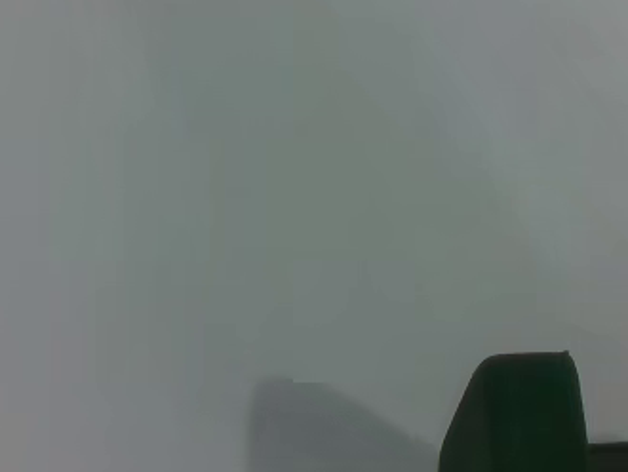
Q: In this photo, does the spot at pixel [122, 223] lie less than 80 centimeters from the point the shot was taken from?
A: yes
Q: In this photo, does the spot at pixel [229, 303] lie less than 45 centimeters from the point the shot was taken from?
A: yes
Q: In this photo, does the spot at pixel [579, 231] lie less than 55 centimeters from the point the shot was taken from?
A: yes
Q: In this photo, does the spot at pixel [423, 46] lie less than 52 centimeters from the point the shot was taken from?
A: yes
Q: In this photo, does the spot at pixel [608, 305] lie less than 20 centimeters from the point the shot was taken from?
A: no
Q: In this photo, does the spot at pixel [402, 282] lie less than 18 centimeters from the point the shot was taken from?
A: no
